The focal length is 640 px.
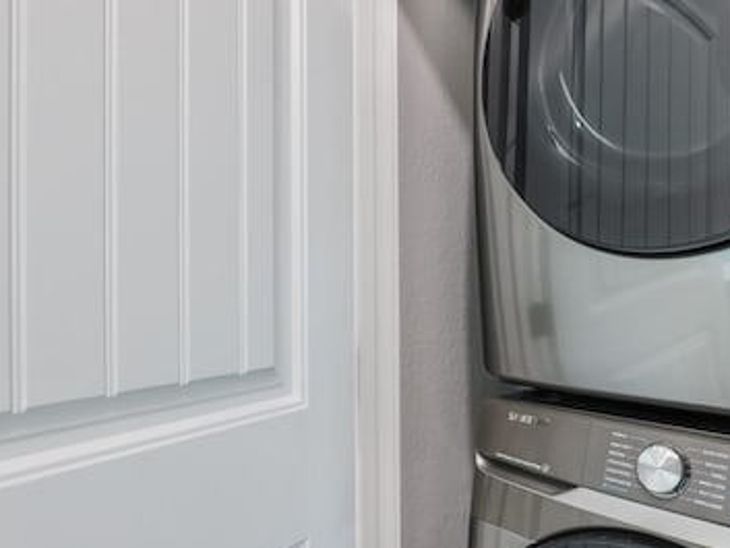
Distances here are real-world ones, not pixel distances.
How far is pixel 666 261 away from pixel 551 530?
1.33ft

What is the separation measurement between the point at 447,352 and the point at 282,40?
634 millimetres

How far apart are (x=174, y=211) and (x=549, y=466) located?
0.60m

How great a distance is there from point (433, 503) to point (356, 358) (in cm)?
40

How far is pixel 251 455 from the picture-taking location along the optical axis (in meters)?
0.81

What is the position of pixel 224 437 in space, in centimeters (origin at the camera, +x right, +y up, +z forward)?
(-16, -19, 77)

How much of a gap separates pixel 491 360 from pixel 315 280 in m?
0.32

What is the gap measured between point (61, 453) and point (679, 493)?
684 millimetres

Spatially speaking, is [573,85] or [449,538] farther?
[449,538]

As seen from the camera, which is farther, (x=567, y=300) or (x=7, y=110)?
(x=567, y=300)

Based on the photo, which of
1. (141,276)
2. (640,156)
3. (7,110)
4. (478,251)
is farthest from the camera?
(478,251)

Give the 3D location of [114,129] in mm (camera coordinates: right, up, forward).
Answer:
(-245, 143, 665)

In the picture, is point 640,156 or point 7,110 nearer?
point 7,110

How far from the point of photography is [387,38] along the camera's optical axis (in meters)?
1.01

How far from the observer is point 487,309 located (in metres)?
1.01

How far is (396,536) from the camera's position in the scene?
1020mm

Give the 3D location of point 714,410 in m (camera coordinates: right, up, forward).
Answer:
(0.42, -0.16, 0.73)

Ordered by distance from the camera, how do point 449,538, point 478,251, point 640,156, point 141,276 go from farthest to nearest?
point 449,538 → point 478,251 → point 640,156 → point 141,276

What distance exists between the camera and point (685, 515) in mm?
736

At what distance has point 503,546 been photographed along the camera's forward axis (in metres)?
0.93

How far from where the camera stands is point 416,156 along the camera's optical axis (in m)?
1.16

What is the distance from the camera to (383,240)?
100cm

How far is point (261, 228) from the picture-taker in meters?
0.83
